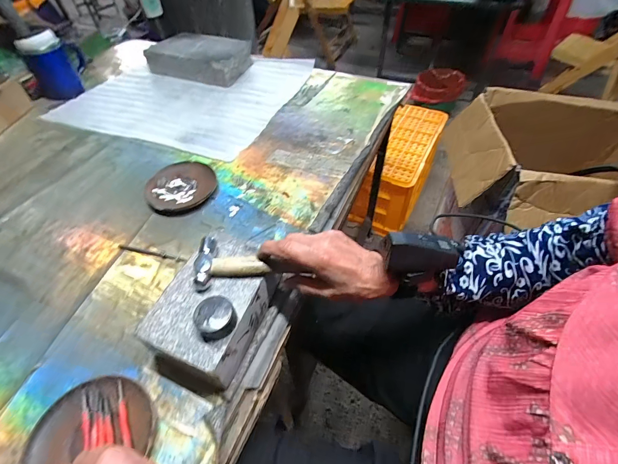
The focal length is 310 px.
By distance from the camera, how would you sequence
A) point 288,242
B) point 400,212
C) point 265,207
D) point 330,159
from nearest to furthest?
point 288,242
point 265,207
point 330,159
point 400,212

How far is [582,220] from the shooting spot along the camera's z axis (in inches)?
11.66

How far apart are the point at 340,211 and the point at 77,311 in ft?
1.25

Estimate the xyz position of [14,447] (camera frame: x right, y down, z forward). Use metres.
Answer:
(-0.288, 0.211, 0.303)

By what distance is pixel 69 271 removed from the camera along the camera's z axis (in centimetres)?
43.4

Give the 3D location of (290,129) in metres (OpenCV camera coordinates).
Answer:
(-0.038, -0.210, 0.638)

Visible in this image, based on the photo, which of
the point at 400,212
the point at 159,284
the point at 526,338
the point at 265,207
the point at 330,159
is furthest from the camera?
the point at 400,212

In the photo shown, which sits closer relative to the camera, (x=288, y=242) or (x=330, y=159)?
(x=288, y=242)

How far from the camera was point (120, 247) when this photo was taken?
1.486 feet

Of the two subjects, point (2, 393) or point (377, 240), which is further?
point (377, 240)

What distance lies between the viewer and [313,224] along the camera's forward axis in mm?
462

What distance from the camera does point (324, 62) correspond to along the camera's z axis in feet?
7.33

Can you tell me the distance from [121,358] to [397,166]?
90.6 cm

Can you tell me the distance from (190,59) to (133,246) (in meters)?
0.54

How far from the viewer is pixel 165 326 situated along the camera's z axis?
0.31 meters

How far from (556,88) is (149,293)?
194.1cm

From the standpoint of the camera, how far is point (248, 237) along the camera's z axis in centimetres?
45.8

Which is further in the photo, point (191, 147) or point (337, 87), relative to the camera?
point (337, 87)

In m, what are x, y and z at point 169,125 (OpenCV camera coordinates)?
(-0.295, -0.225, 0.653)

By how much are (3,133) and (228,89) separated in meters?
0.47

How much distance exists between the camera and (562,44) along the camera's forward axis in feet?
5.08

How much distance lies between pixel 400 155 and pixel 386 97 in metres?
0.38

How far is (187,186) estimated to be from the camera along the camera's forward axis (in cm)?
52.8
